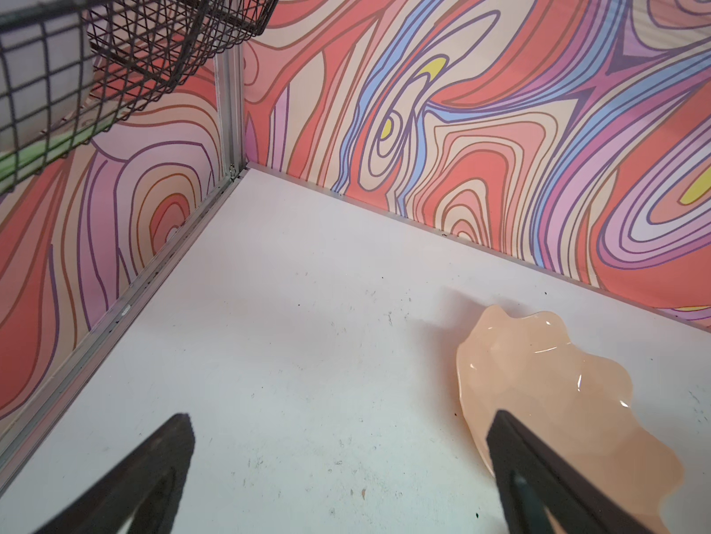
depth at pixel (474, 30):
407 mm
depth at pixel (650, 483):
346 mm
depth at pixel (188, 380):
319 mm
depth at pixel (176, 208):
466 mm
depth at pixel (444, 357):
426 mm
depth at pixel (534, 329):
432 mm
